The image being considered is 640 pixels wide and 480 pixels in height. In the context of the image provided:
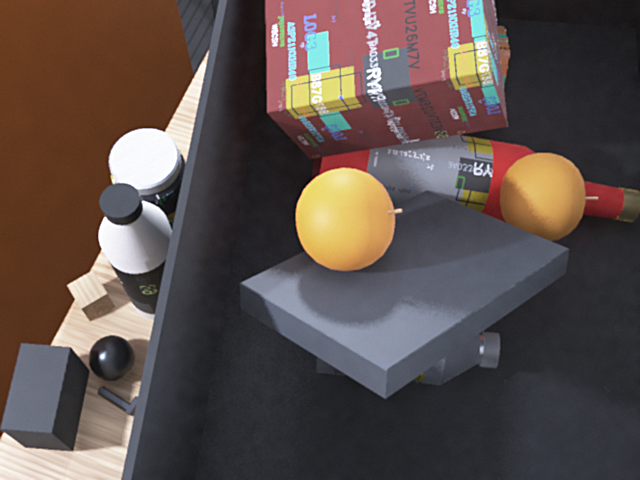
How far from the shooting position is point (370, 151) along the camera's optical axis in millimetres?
759

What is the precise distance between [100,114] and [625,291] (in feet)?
3.107

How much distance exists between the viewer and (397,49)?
2.111 feet

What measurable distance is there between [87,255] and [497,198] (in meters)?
0.992

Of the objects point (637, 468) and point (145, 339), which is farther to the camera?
point (145, 339)

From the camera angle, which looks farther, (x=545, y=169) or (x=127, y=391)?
(x=127, y=391)

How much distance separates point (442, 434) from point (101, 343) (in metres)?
0.302

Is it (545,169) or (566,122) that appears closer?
(545,169)

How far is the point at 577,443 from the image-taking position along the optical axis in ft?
2.444

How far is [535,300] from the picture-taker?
0.803 metres

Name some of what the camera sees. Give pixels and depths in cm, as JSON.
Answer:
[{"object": "bottle", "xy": [135, 244], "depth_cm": 67.9}, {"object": "block", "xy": [46, 397], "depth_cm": 70.5}]

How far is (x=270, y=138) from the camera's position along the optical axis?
2.899 feet

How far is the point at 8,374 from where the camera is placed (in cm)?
143.4

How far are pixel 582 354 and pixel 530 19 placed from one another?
376mm

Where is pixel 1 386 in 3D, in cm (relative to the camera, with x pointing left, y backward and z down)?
(51.6, -142.4, 23.7)

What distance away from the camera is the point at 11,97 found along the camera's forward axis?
1.185 m

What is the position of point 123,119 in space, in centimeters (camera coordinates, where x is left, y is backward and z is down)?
(34.5, -154.4, -21.2)

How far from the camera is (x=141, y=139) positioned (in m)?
0.774
